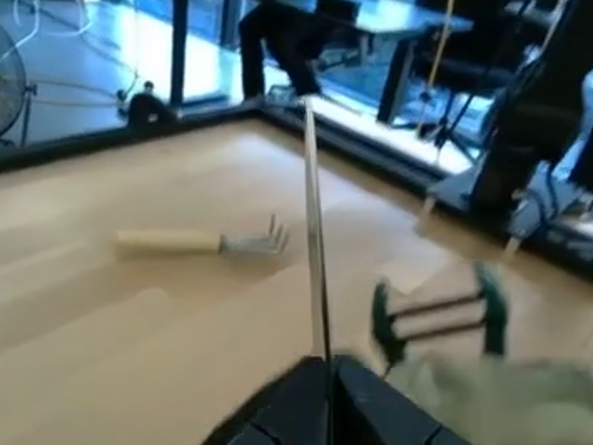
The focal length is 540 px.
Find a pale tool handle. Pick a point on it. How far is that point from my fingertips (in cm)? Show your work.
Where the fingertips would meet: at (325, 381), depth ≈ 11.0 cm
Pale tool handle: at (187, 241), depth ≈ 49.4 cm
Ahead = object depth − fingertip depth = 49.4 − 11.0 = 38.4 cm
Right of the fingertips ≈ -9.0 cm
Down from the fingertips ≈ -6.0 cm
Distance = √(ahead² + right² + down²) = √(38.4² + (-9.0)² + (-6.0)²) = 39.9 cm
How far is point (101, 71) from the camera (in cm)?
366.7
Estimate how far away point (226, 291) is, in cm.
46.3
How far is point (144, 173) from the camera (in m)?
0.615
